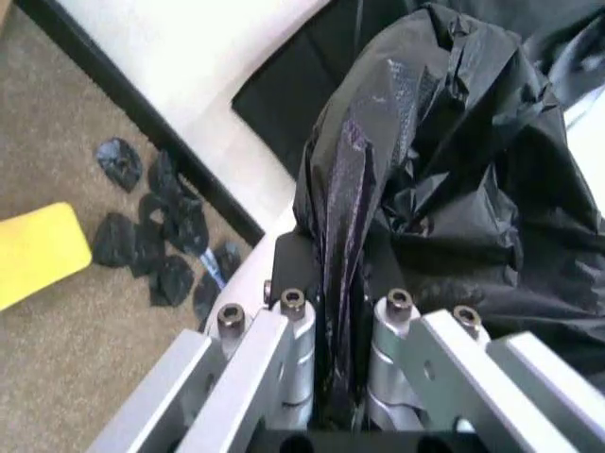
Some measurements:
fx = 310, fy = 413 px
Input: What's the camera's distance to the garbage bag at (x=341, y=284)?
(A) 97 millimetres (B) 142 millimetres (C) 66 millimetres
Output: (A)
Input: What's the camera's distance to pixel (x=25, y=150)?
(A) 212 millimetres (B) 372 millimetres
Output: (B)
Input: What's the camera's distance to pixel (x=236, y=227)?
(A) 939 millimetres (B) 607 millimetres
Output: (B)
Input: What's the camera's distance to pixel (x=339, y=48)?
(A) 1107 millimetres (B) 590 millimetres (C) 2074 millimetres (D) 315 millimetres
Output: (D)
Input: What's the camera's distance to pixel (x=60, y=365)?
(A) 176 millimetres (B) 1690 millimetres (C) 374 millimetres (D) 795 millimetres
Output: (C)
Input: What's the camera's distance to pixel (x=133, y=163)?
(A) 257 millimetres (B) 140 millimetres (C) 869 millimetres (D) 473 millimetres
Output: (D)
